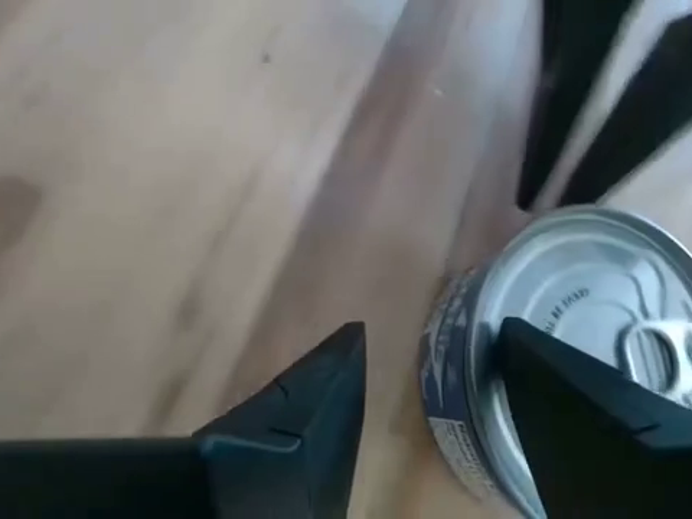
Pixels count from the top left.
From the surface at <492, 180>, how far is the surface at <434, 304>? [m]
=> 0.05
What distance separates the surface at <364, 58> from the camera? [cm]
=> 14
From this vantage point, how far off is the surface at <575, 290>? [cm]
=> 10
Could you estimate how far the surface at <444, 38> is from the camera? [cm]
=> 15
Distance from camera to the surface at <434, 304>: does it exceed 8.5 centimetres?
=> yes
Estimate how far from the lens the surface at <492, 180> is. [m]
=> 0.14
